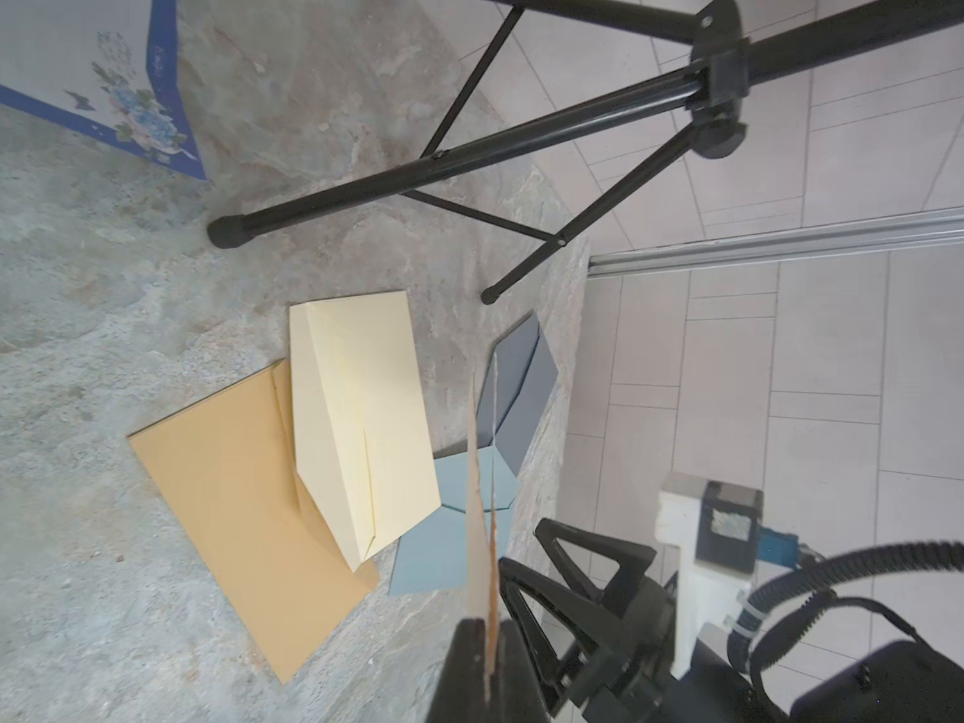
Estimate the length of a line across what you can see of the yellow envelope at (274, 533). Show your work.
Physical size ≈ 21.7 cm
Edges: (207, 398), (326, 637)
Size in pixels = √((326 − 207)² + (637 − 398)²) = 267 px
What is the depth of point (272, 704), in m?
0.34
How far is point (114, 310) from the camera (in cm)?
24.5
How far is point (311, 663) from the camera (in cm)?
36.5
